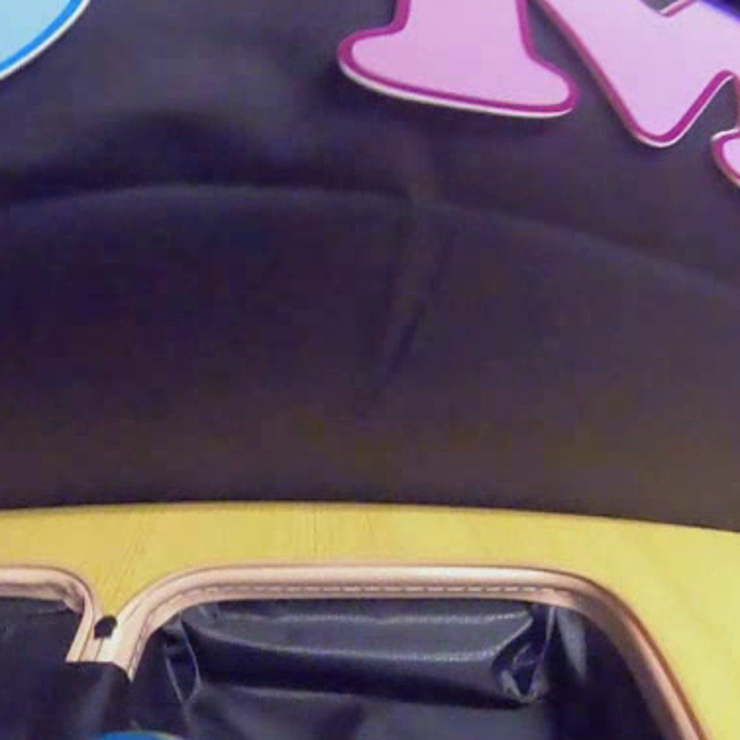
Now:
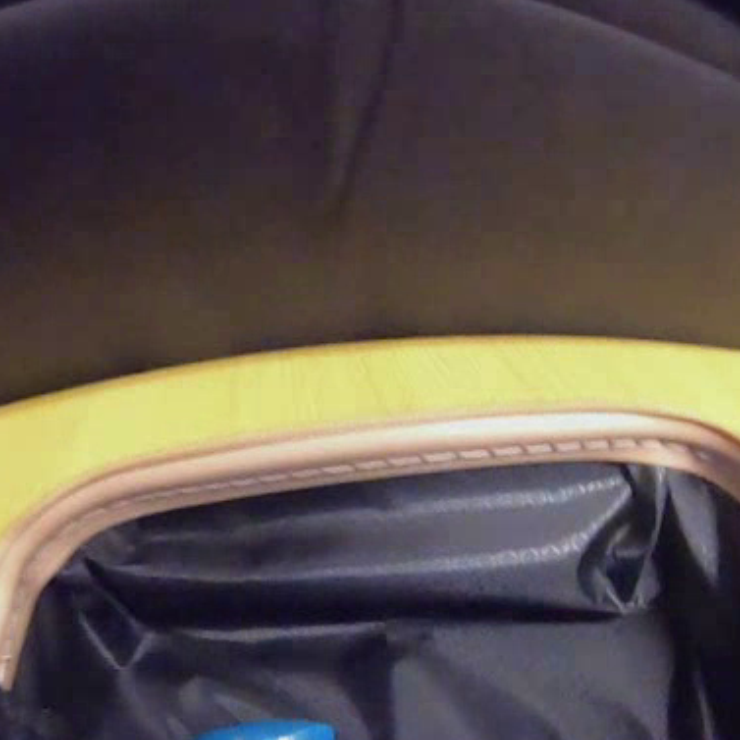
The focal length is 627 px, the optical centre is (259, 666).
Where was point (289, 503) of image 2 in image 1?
[315, 606]
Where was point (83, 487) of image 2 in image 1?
[189, 574]
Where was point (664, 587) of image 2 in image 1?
[551, 687]
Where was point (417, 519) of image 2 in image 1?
[393, 625]
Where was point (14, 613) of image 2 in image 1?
[138, 646]
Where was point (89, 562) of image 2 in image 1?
[184, 622]
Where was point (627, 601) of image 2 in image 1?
[524, 694]
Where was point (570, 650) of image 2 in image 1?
[485, 726]
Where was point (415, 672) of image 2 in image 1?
[377, 731]
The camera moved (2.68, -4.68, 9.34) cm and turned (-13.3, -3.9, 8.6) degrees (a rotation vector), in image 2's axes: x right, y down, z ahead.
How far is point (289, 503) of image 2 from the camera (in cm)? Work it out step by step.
In image 1: (315, 606)
Lens distortion: too large to triangulate
Depth ~ 17.1 cm
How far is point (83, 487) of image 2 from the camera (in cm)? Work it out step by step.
In image 1: (189, 574)
Lens distortion: too large to triangulate
Depth ~ 16.7 cm
